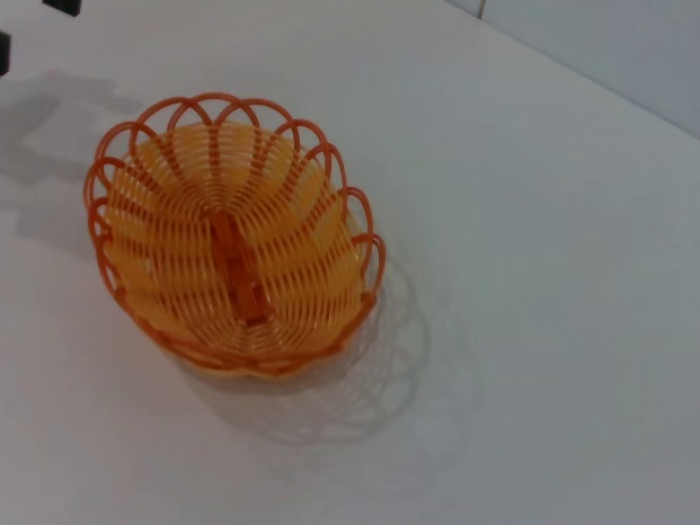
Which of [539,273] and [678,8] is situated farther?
[678,8]

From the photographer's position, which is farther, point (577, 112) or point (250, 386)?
point (577, 112)

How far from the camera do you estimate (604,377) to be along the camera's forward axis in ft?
1.02

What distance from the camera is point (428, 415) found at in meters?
0.29

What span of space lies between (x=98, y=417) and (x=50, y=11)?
0.35 meters

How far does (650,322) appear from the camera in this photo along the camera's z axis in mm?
334

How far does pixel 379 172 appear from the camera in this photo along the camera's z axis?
39.9 cm

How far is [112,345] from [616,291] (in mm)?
245

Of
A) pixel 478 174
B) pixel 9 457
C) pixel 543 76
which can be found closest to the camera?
pixel 9 457

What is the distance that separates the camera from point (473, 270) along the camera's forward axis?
13.80 inches

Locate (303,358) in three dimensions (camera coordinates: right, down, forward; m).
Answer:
(-0.018, 0.037, 0.263)

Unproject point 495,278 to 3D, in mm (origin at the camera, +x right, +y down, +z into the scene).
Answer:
(74, 8, 348)

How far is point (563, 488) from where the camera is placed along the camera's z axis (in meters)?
0.27

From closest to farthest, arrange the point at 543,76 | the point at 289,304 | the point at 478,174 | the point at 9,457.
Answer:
the point at 9,457 → the point at 289,304 → the point at 478,174 → the point at 543,76

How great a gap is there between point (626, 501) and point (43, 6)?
0.50m

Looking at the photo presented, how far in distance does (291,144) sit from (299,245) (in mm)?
60

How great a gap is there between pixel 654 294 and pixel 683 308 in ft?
0.05

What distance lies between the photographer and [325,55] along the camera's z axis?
1.577 ft

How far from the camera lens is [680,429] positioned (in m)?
0.29

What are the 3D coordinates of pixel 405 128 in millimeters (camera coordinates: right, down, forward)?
(35, -84, 428)

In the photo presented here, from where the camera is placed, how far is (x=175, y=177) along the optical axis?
0.36 m

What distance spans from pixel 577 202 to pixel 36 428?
0.30 m

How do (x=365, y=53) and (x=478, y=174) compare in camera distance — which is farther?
(x=365, y=53)
